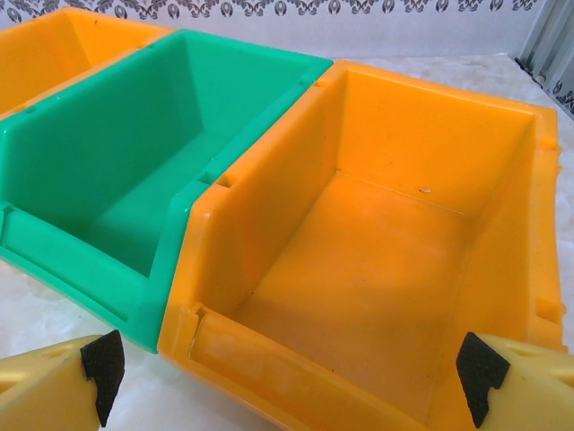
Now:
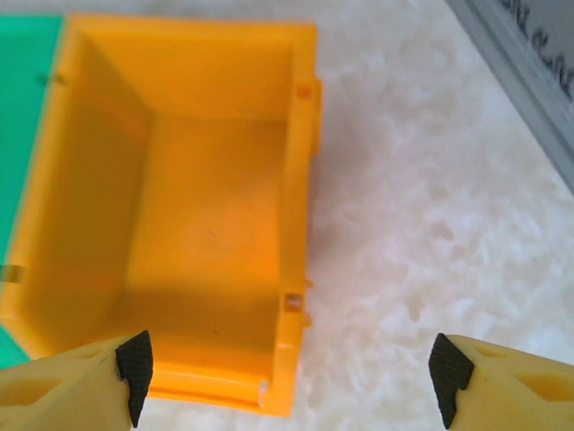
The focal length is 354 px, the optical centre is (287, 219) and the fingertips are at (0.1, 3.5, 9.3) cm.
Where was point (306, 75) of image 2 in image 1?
[551, 138]
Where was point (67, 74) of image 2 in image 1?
[328, 84]
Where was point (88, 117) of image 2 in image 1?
[320, 122]
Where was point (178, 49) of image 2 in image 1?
[415, 104]
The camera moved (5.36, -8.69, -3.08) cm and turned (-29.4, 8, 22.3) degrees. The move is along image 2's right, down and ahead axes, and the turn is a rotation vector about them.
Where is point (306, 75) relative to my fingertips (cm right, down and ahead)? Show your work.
Match in image 1: (551, 138)
Lens distortion: small
Without the rotation = (551, 138) rotated by (29.4, -8, -22.3) degrees = (462, -206)
Disparity in y = -206 − 75 = -281 px
Pixels from centre = -206 − 219 = -425 px
Depth = (focal length × move down − pixels from centre × move ahead) ÷ disparity = (354 × (-8.69) − (-425) × (-3.08)) ÷ (-281) = (-3076.26 − 1309) ÷ (-281) = -4385.26 ÷ (-281) = 15.6 cm
Right of the camera = (x − centre x) × depth ÷ focal length = (306 − 287) × 15.6 ÷ 354 = 0.8 cm
Down from the camera = (y − centre y) × depth ÷ focal length = (75 − 219) × 15.6 ÷ 354 = -6.3 cm
From the fingertips = (right, down, depth) − fingertips = (0.8, -6.3, 15.6) − (0.1, 3.5, 9.3) = (0.7, -9.8, 6.3) cm
Would closing now pinch that exact spot? no
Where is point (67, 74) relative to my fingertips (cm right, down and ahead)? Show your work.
Match in image 1: (328, 84)
Lens distortion: small
Without the rotation = (328, 84) rotated by (29.4, -8, -22.3) degrees = (159, -201)
Disparity in y = -201 − 74 = -275 px
Pixels from centre = -201 − 219 = -420 px
Depth = (focal length × move down − pixels from centre × move ahead) ÷ disparity = (354 × (-8.69) − (-420) × (-3.08)) ÷ (-275) = (-3076.26 − 1293.6) ÷ (-275) = -4369.86 ÷ (-275) = 15.9 cm
Right of the camera = (x − centre x) × depth ÷ focal length = (67 − 287) × 15.9 ÷ 354 = -9.9 cm
Down from the camera = (y − centre y) × depth ÷ focal length = (74 − 219) × 15.9 ÷ 354 = -6.5 cm
From the fingertips = (right, down, depth) − fingertips = (-9.9, -6.5, 15.9) − (0.1, 3.5, 9.3) = (-10.0, -10.0, 6.6) cm
Would closing now pinch that exact spot? no
